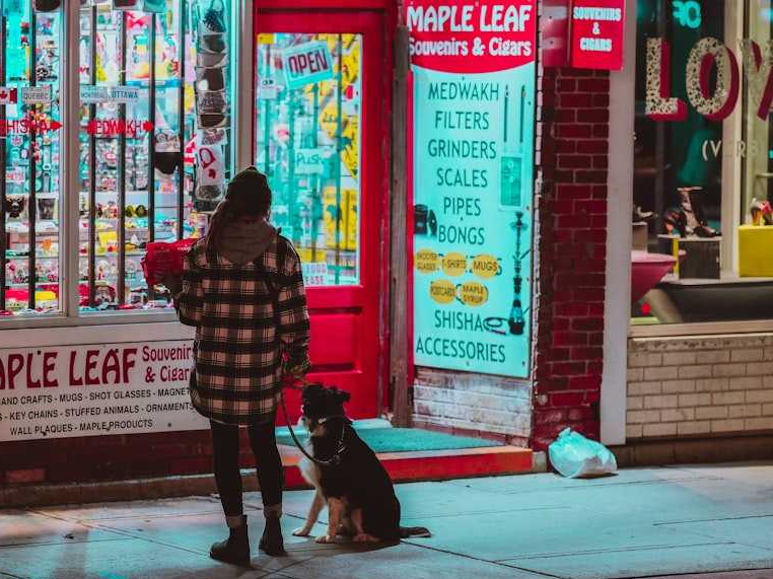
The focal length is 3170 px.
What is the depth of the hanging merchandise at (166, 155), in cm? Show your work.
Edge pixels: (168, 128), (166, 175)
Actual size across the line of sight ≈ 28.0 cm
Size in the image = √((168 − 166)² + (175 − 128)²) = 47 px
Distance from the camera = focal length × actual size ÷ size in the image = 3170 × 28.0 ÷ 47 = 1888.5 cm
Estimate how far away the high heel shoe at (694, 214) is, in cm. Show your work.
Edge pixels: (699, 187), (699, 237)
Actual size across the line of sight ≈ 34.6 cm
Size in the image = 237 − 187 = 50 px
Distance from the camera = focal length × actual size ÷ size in the image = 3170 × 34.6 ÷ 50 = 2193.6 cm
